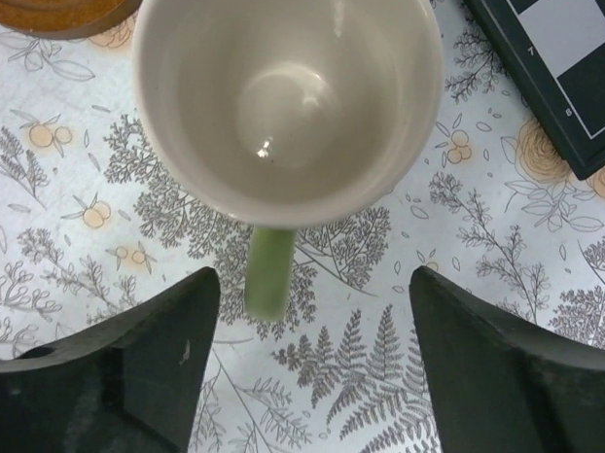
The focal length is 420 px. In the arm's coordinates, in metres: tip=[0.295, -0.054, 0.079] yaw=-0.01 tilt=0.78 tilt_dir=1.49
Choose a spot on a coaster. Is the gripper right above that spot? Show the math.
Coaster: at (61, 13)
Spot straight below the gripper: (305, 244)
Gap right in the picture ≈ -0.113 m
Gap up in the picture ≈ 0.112 m
Picture right, in the arm's axes = (cos(yaw), sin(yaw)) = (cos(-0.01), sin(-0.01)) = (1.000, -0.010)
Picture up, in the arm's axes = (-sin(yaw), cos(yaw)) = (0.010, 1.000)
Move = gap right × picture right + gap up × picture up = -0.113 × (1.000, -0.010) + 0.112 × (0.010, 1.000) = (-0.112, 0.113) m
Target = tip + move = (0.295, -0.054) + (-0.112, 0.113) = (0.183, 0.059) m
Distance to move = √((-0.112)² + 0.113²) = 0.159 m
Lined up (within 0.02 m)? 0.159 ≥ 0.02, so no
